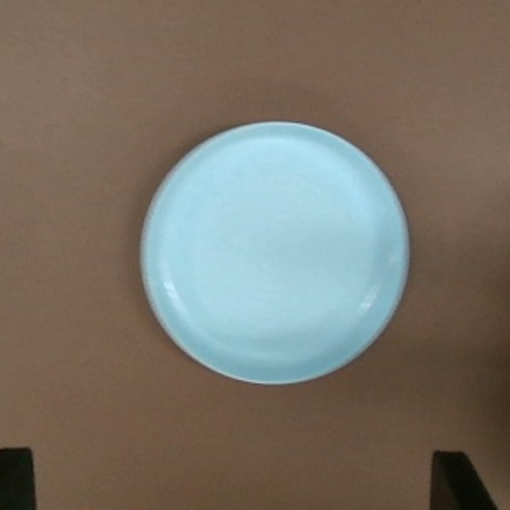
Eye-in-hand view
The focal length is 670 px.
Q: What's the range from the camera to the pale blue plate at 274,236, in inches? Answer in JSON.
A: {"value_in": 19.2}
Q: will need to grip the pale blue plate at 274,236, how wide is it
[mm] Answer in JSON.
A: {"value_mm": 189}
